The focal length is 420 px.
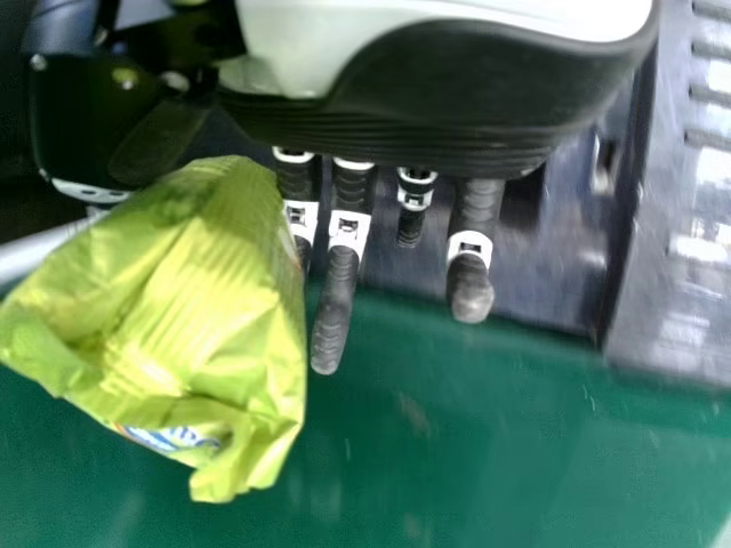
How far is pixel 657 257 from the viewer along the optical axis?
0.468 feet

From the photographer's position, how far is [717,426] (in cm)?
12.4

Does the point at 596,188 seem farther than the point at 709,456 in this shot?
Yes

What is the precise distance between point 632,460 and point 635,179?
0.339 feet

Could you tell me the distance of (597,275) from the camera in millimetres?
182

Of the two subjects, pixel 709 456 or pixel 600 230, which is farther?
pixel 600 230

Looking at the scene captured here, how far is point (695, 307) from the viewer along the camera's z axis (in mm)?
139

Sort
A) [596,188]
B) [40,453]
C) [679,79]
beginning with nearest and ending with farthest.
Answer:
[40,453], [679,79], [596,188]

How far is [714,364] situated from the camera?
13.8cm

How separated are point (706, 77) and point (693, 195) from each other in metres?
0.05

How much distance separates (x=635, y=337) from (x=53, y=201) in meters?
0.31

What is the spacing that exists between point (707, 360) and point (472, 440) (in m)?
0.11

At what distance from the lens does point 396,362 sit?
0.543ft

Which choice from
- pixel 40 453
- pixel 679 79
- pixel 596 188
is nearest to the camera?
pixel 40 453

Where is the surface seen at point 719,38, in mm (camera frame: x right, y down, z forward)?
(132, -82, 115)

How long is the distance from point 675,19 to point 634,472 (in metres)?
0.16

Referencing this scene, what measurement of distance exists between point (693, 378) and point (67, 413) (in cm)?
23.5

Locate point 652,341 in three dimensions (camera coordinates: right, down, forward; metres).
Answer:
(0.112, 0.039, 0.147)

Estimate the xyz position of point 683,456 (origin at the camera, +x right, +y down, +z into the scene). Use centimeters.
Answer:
(10.5, 7.3, 10.9)

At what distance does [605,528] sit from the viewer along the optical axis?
83mm

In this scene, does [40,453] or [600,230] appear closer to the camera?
[40,453]

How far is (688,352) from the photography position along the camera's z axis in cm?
14.2

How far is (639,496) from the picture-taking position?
0.09 m
